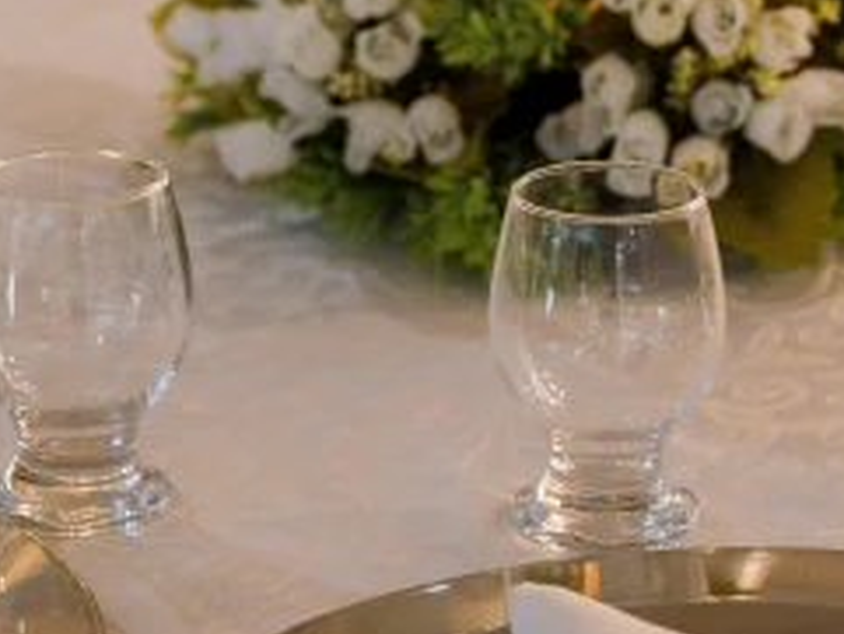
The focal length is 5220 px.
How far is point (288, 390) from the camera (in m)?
1.767
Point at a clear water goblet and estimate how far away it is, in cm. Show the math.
Location: (607, 348)
Edge pixels: (604, 548), (607, 166)
Span in the image = √((607 − 604)² + (548 − 166)²) = 382 px
Real span ≈ 11.8 cm
Depth = focal length × real span / span in the image = 5220 × 11.8 / 382 = 161.2 cm
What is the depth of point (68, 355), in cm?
163.9
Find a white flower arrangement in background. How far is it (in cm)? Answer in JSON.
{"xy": [600, 33], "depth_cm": 184.3}
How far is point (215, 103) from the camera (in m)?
1.945
